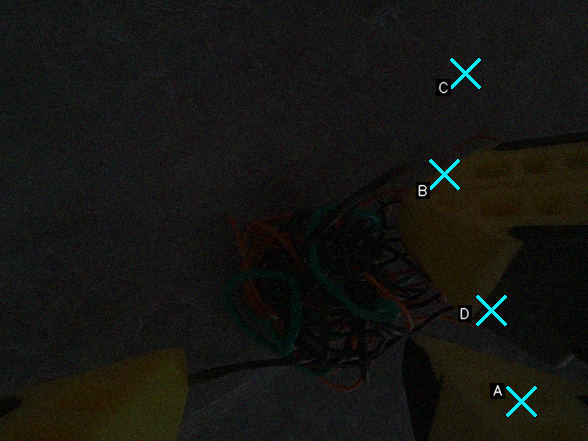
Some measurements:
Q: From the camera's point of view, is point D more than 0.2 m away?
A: No
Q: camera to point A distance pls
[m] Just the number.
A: 0.066
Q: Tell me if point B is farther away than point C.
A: No
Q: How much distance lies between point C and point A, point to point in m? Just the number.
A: 0.213
